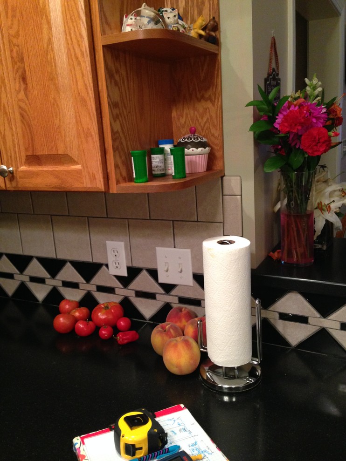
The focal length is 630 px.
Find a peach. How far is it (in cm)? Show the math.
Position in the image: (181, 355)
Opposite edges: (180, 336), (182, 374)
Span in the image = √((182 - 180)² + (374 - 336)²) = 38 px
True span ≈ 8.6 cm
Depth = focal length · true span / span in the image = 630 · 8.6 / 38 = 142.6 cm
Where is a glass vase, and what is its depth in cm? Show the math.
Position in the image: (297, 218)
Opposite edges: (297, 172), (297, 265)
Span in the image = 265 - 172 = 93 px
True span ≈ 21.8 cm
Depth = focal length · true span / span in the image = 630 · 21.8 / 93 = 147.7 cm
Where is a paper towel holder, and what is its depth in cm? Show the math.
Position in the image: (232, 373)
Opposite edges: (213, 389), (259, 300)
Span in the image = √((259 - 213)² + (389 - 300)²) = 100 px
True span ≈ 22.3 cm
Depth = focal length · true span / span in the image = 630 · 22.3 / 100 = 140.5 cm
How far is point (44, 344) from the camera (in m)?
1.62
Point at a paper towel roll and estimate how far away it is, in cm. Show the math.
Position in the image: (228, 300)
Opposite edges: (225, 236), (230, 366)
Span in the image = √((230 - 225)² + (366 - 236)²) = 130 px
True span ≈ 27.6 cm
Depth = focal length · true span / span in the image = 630 · 27.6 / 130 = 133.8 cm
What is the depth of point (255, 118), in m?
1.44
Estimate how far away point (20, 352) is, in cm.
159.3
